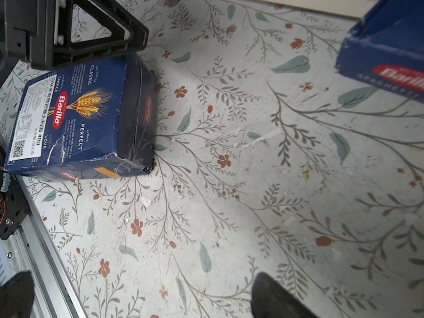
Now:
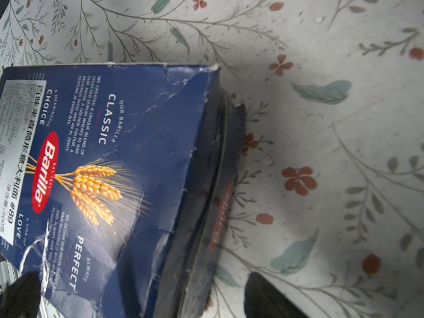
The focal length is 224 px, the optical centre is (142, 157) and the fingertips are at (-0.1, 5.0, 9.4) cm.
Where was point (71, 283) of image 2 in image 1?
[79, 147]
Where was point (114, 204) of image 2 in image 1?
[98, 103]
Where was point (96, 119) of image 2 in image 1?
[85, 77]
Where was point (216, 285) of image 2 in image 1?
[156, 154]
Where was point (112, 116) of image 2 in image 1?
[93, 73]
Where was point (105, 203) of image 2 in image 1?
[93, 105]
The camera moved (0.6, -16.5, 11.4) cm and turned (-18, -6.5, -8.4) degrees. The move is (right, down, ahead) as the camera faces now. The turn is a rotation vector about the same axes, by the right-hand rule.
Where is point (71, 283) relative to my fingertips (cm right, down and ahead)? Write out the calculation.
Match in image 1: (79, 147)
Lens distortion: small
Without the rotation = (79, 147) rotated by (18, 6.5, 8.4) degrees = (110, 66)
Shift in y = 66 − 283 = -217 px
Pixels from centre = 66 − 157 = -91 px
Depth = (focal length × move down − pixels from centre × move ahead) / shift = (224 × (-16.5) − (-91) × 11.4) / (-217) = (-3696 − (-1037.4)) / (-217) = -2658.6 / (-217) = 12.3 cm
Right of the camera ≈ -3.9 cm
Down from the camera ≈ 6.5 cm
Offset = (right, down, depth) − fingertips = (-3.9, 6.5, 12.3) − (-0.1, 5.0, 9.4) = (-3.8, 1.5, 2.9) cm
If I closed now, would that point be between the fingertips? no
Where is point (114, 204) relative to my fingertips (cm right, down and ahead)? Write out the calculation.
Match in image 1: (98, 103)
Lens distortion: small
Without the rotation = (98, 103) rotated by (18, 6.5, 8.4) degrees = (135, 16)
Shift in y = 16 − 204 = -188 px
Pixels from centre = 16 − 157 = -141 px
Depth = (focal length × move down − pixels from centre × move ahead) / shift = (224 × (-16.5) − (-141) × 11.4) / (-188) = (-3696 − (-1607.4)) / (-188) = -2088.6 / (-188) = 11.1 cm
Right of the camera = (x − centre x) × depth / focal length = (114 − 142) × 11.1 / 224 = -1.4 cm
Down from the camera = (y − centre y) × depth / focal length = (204 − 157) × 11.1 / 224 = 2.3 cm
Offset = (right, down, depth) − fingertips = (-1.4, 2.3, 11.1) − (-0.1, 5.0, 9.4) = (-1.3, -2.7, 1.7) cm
If I closed now, would that point be between the fingertips? no
